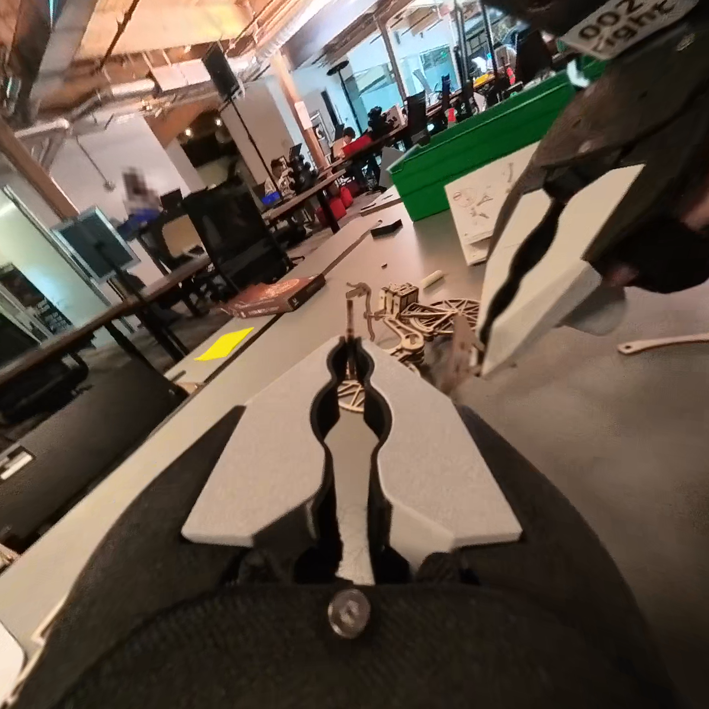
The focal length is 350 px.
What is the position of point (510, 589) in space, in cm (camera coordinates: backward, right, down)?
(-5.4, 2.5, 3.8)

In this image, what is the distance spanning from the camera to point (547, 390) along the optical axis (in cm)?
20.8

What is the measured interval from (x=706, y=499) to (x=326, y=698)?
167 millimetres

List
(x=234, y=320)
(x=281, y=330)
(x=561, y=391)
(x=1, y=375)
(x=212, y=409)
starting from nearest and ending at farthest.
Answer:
1. (x=561, y=391)
2. (x=212, y=409)
3. (x=281, y=330)
4. (x=234, y=320)
5. (x=1, y=375)

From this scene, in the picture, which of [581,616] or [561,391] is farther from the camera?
[561,391]

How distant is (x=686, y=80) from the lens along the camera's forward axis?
13.7 centimetres

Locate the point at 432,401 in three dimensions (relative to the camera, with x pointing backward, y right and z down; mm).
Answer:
(-97, 22, 13)

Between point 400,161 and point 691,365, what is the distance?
60.4 centimetres

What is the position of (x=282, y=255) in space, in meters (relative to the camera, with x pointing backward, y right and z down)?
(-2.450, -0.495, -0.675)

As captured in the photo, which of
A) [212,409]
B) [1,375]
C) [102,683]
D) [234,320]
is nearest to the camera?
[102,683]

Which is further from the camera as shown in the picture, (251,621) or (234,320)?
(234,320)

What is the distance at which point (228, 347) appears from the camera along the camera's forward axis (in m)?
0.551

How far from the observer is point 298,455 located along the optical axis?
0.079 m

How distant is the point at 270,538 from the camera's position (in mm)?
62

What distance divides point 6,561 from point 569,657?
0.477 meters

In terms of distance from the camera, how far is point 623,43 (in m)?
0.165

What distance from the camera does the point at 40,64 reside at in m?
3.344

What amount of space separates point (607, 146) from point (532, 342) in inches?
3.44

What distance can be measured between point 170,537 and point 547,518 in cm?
7.1

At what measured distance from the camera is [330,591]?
0.050m

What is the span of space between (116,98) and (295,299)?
626.5 centimetres

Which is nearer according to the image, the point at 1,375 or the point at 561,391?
the point at 561,391

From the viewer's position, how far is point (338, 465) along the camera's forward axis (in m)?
0.231
